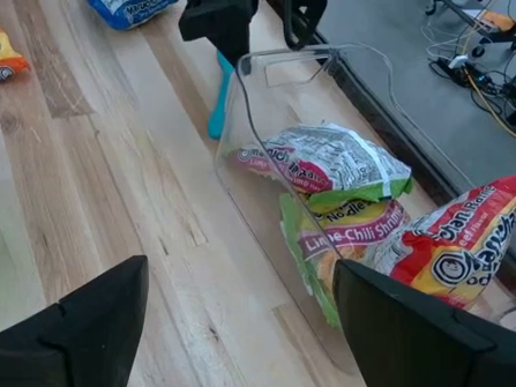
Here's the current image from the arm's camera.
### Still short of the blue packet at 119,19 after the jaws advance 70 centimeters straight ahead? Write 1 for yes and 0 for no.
0

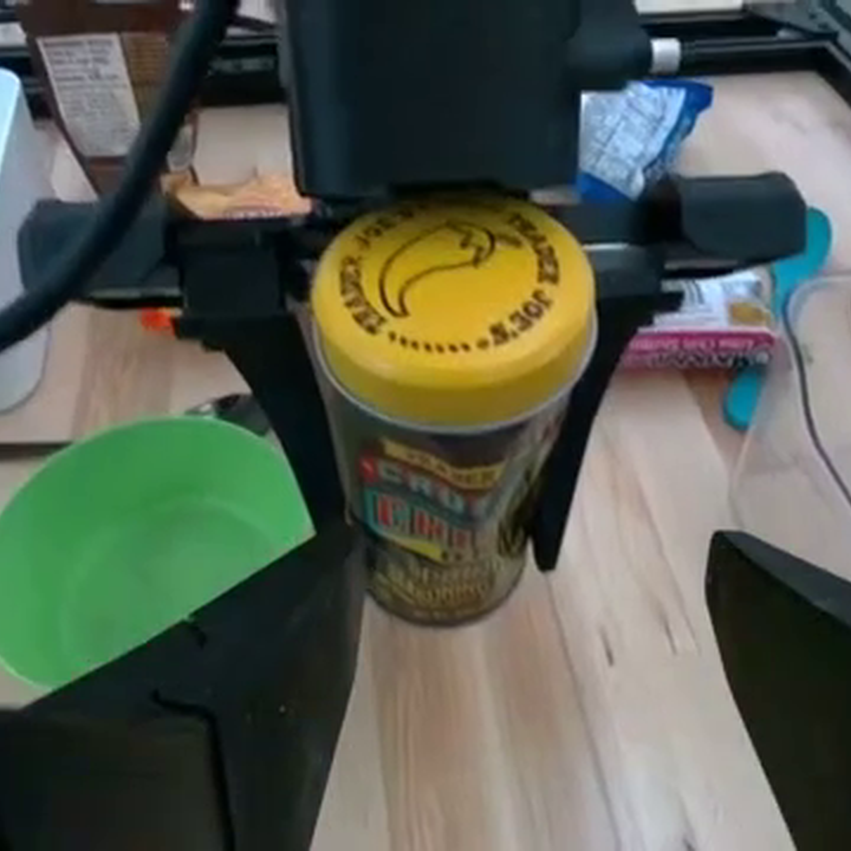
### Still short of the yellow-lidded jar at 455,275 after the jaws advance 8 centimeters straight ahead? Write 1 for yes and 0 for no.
0

